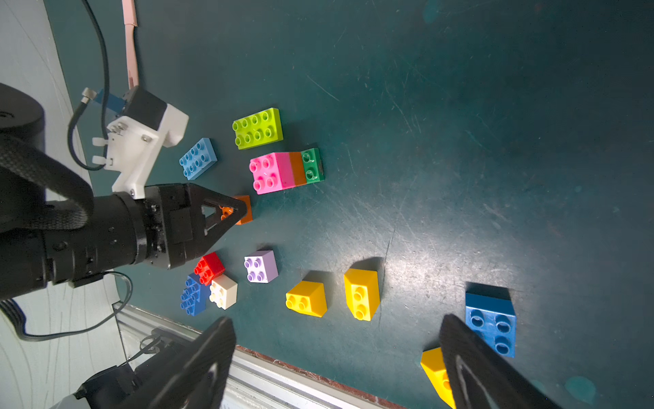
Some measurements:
To line the gripper up with the lilac brick seen at (260, 261), it needs to move 9 cm to the left.
From where the picture was taken, the yellow brick seen at (305, 299) is about 24 cm away.
The remaining forward travel before the fingers are even with the lilac brick seen at (260, 261) is 15 cm.
Centering the tool tip on the yellow brick seen at (305, 299) calls for a sideways translation of 3 cm to the left.
